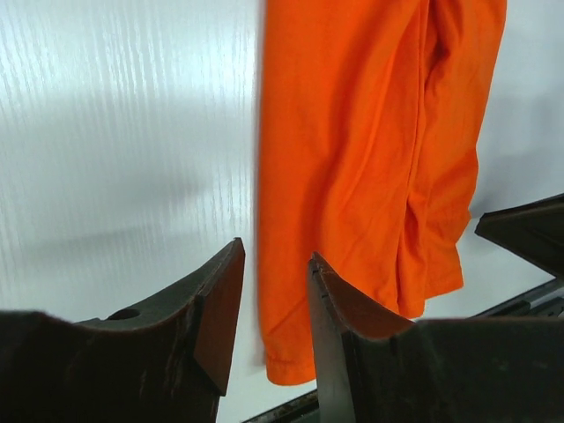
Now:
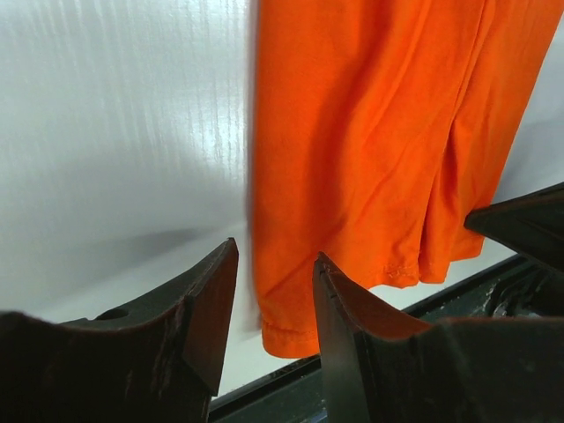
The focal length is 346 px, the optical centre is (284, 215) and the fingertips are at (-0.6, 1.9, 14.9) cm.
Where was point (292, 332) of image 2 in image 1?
[291, 363]
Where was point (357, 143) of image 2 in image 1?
[332, 216]
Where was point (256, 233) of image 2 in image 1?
[261, 285]
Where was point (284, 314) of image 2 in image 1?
[284, 347]
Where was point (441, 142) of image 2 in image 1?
[401, 211]
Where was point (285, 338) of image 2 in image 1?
[286, 368]
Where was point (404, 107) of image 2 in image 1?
[368, 188]
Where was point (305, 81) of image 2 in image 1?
[292, 176]
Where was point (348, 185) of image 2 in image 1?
[329, 245]
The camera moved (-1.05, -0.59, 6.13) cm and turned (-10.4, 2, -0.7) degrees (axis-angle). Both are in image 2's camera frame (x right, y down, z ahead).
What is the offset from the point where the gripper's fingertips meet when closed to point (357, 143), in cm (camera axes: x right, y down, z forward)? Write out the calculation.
In image 1: (332, 216)
Lens distortion: small
Corrected for the turn = (332, 216) rotated by (10.4, -2, 0.7) degrees = (321, 153)
Disparity in x = 321 − 357 = -36 px
Pixels from centre = 321 − 284 = 37 px
Depth = (focal length × move right − pixels from centre × move ahead) / disparity = (346 × (-1.05) − 37 × 6.13) / (-36) = (-363.3 − 226.81) / (-36) = -590.11 / (-36) = 16.4 cm
Right of the camera = (x − centre x) × depth / focal length = (357 − 284) × 16.4 / 346 = 3.5 cm
Down from the camera = (y − centre y) × depth / focal length = (143 − 215) × 16.4 / 346 = -3.4 cm
From the fingertips = (right, down, depth) − fingertips = (3.5, -3.4, 16.4) − (-0.6, 1.9, 14.9) = (4.1, -5.3, 1.5) cm
Would closing now pinch that exact spot? no
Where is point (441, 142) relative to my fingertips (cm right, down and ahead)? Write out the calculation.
In image 1: (401, 211)
Lens distortion: small
Corrected for the turn = (401, 211) rotated by (10.4, -2, 0.7) degrees = (390, 149)
Disparity in x = 390 − 441 = -51 px
Pixels from centre = 390 − 284 = 106 px
Depth = (focal length × move right − pixels from centre × move ahead) / disparity = (346 × (-1.05) − 106 × 6.13) / (-51) = (-363.3 − 649.78) / (-51) = -1013.08 / (-51) = 19.9 cm
Right of the camera = (x − centre x) × depth / focal length = (441 − 284) × 19.9 / 346 = 9.0 cm
Down from the camera = (y − centre y) × depth / focal length = (142 − 215) × 19.9 / 346 = -4.2 cm
From the fingertips = (right, down, depth) − fingertips = (9.0, -4.2, 19.9) − (-0.6, 1.9, 14.9) = (9.6, -6.1, 5.0) cm
Would closing now pinch that exact spot? no
